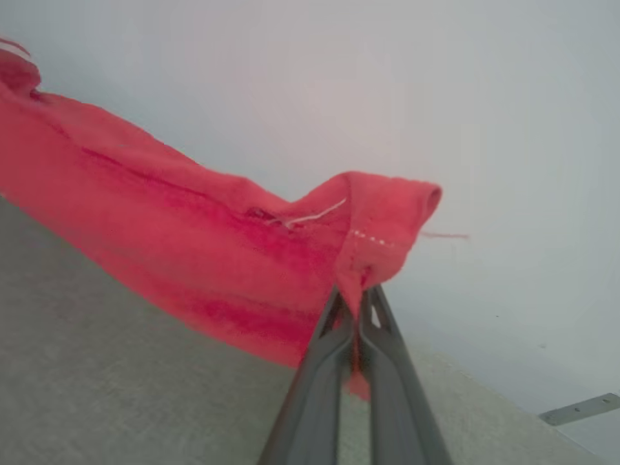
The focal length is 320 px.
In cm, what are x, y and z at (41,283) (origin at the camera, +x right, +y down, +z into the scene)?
(-16.4, 3.1, 21.0)

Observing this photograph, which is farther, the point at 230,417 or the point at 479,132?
the point at 479,132

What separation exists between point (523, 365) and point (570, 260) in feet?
0.626

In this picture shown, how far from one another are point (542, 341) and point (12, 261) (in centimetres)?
49.5

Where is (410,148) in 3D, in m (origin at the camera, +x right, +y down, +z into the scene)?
(0.093, -0.077, 0.284)

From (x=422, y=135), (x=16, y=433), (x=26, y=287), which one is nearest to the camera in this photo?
(x=16, y=433)

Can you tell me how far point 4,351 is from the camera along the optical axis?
180 millimetres

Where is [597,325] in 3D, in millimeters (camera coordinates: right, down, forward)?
(308, 100, 300)

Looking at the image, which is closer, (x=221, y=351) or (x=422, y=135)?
(x=221, y=351)

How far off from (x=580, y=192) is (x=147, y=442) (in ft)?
1.123

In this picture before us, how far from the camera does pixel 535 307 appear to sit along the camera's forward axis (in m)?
0.322

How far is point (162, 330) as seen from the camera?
0.690 ft

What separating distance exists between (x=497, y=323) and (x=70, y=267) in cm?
41.7

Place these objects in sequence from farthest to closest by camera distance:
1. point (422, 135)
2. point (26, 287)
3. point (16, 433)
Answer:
point (422, 135)
point (26, 287)
point (16, 433)

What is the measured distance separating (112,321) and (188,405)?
7.0 cm

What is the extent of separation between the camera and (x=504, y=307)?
342 millimetres

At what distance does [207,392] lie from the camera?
0.193 meters

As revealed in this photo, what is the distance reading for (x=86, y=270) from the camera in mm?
224

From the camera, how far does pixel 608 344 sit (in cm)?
30.8

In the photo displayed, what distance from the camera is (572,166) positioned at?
0.227 meters

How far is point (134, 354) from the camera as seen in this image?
7.75 inches

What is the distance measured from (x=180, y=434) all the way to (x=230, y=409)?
1.07 inches

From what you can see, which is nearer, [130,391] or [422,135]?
[130,391]
